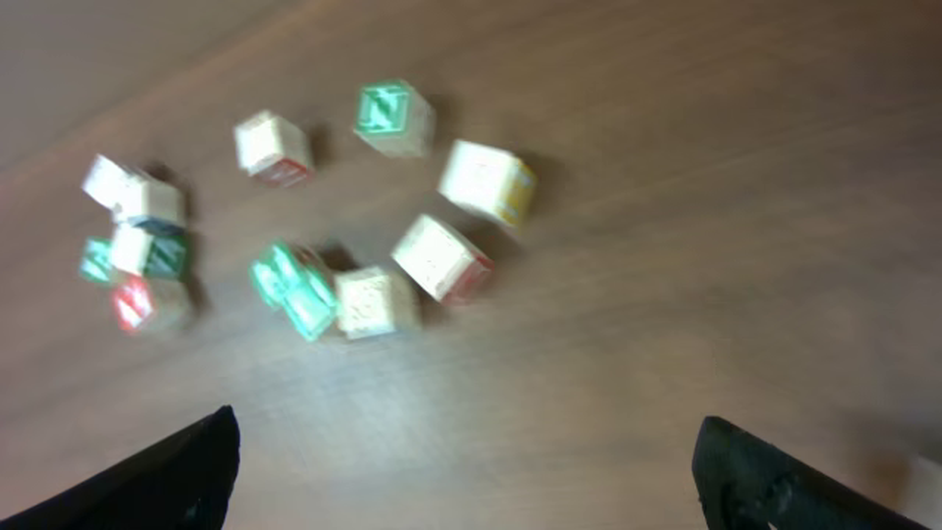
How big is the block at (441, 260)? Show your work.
Physical size ≈ 4.5 cm
Edges: (408, 232), (474, 289)
Size in the image = √((474 − 408)² + (289 − 232)²) = 87 px
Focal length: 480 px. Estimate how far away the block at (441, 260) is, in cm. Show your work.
Depth = focal length × physical size / size in the image = 480 × 4.5 / 87 = 24.8 cm
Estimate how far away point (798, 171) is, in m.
0.21
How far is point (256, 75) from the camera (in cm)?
34.5
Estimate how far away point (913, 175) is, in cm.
19.2
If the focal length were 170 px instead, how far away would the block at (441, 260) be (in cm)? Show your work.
Depth = focal length × physical size / size in the image = 170 × 4.5 / 87 = 8.8 cm
